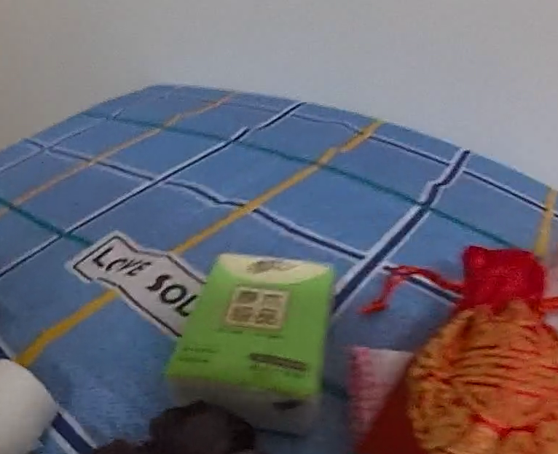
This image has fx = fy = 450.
- the spot at pixel [162, 215] z distance from camera: 26.2 centimetres
- the spot at pixel [357, 92] to the spot at pixel [7, 157] straight line: 32.1 centimetres
- far object the spot at pixel [79, 373] vs the spot at pixel [4, 312]: the spot at pixel [4, 312]
- est. distance the spot at pixel [108, 340] to the spot at pixel [162, 215]: 10.4 centimetres
- the spot at pixel [79, 373] ↔ the spot at pixel [411, 9] distance: 32.5 centimetres
- closest between the spot at pixel [108, 340] and the spot at pixel [7, 157]: the spot at pixel [108, 340]
